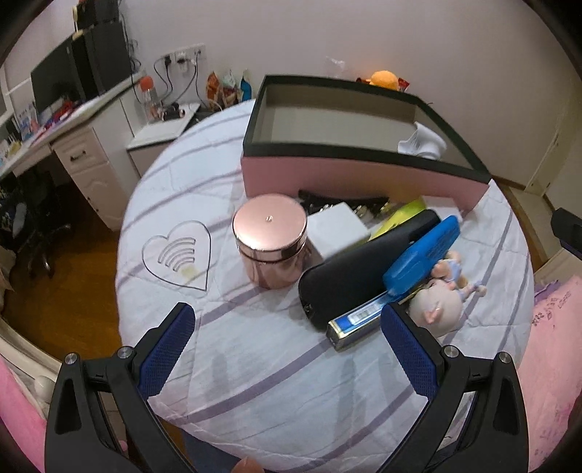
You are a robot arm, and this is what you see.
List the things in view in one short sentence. There is an open box with a dark rim, a copper-coloured jar, a black rounded object, blue and white items, a small doll-like figure and a heart outline on a table.
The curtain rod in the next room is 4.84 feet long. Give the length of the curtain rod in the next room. 4.84 feet
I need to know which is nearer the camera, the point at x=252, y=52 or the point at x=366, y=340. The point at x=366, y=340.
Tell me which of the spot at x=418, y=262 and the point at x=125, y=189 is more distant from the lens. The point at x=125, y=189.
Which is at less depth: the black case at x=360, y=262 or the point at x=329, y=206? The black case at x=360, y=262.
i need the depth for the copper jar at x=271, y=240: 5.0 inches.
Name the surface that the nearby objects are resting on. a white and grey marbled tabletop
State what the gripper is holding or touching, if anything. nothing
